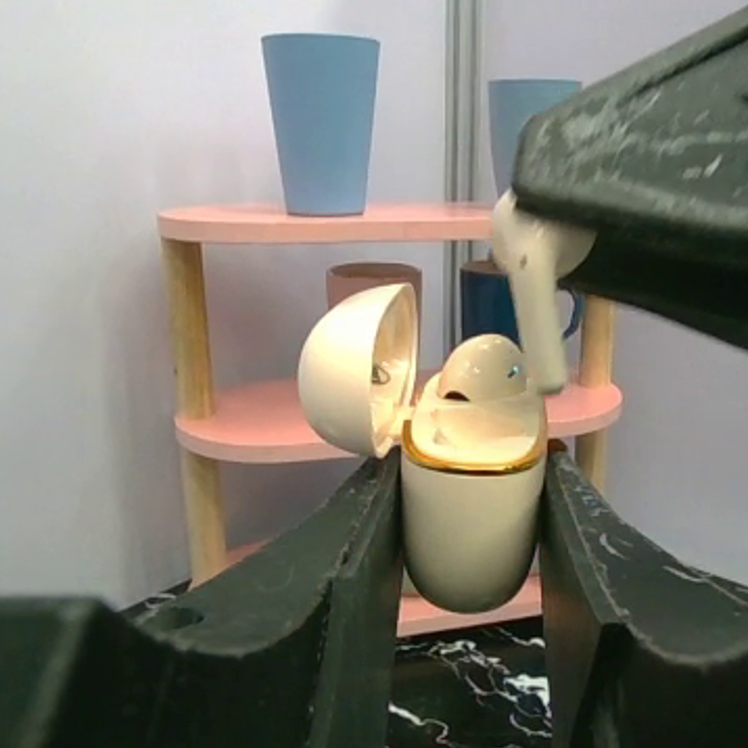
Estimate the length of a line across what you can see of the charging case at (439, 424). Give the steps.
Actual span ≈ 5.0 cm
Opposite edges: (353, 294), (530, 563)
Span in the image = √((530 − 353)² + (563 − 294)²) = 322 px
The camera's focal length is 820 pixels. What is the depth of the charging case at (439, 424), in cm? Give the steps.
Distance = focal length × actual span ÷ span in the image = 820 × 5.0 ÷ 322 = 12.7 cm
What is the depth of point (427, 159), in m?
0.966
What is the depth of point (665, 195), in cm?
10.9
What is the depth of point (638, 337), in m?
0.890
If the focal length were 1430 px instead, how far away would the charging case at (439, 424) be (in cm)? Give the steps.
Distance = focal length × actual span ÷ span in the image = 1430 × 5.0 ÷ 322 = 22.2 cm
